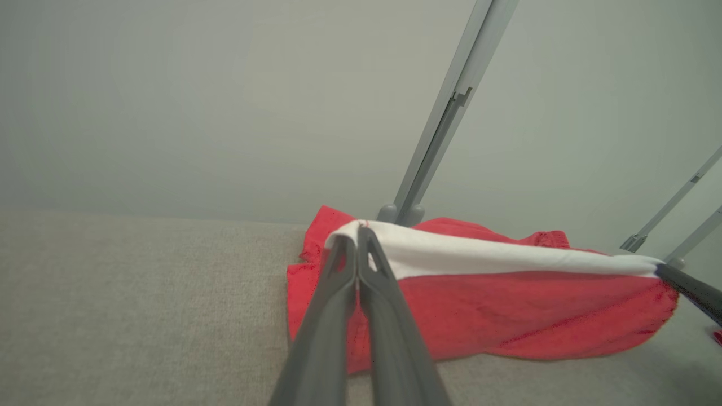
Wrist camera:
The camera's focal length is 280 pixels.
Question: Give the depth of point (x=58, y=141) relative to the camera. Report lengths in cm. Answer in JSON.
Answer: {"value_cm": 37.8}

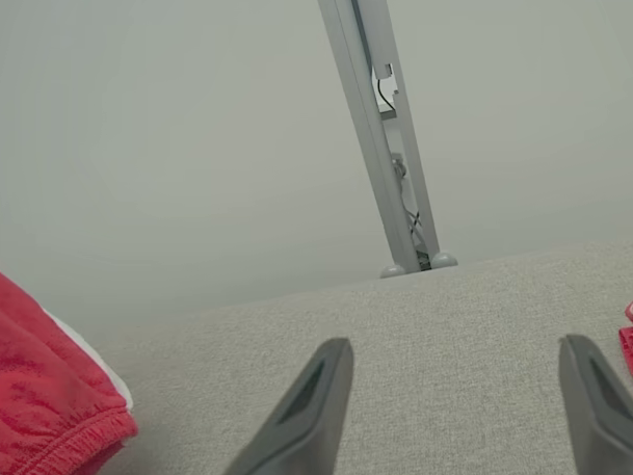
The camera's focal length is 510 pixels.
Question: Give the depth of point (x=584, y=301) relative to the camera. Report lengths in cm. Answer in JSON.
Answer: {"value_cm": 32.1}

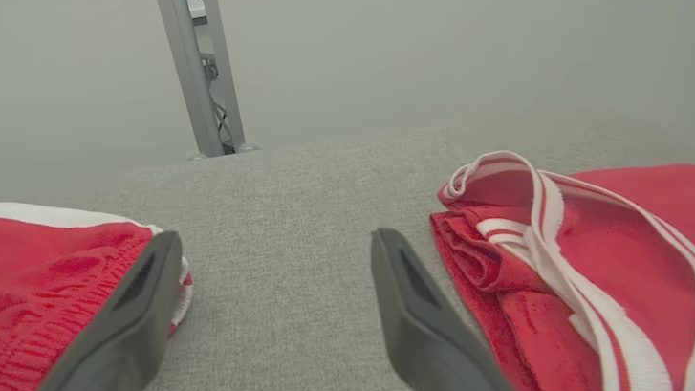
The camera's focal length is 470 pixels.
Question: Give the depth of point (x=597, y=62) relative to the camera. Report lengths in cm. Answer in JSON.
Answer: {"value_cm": 71.6}

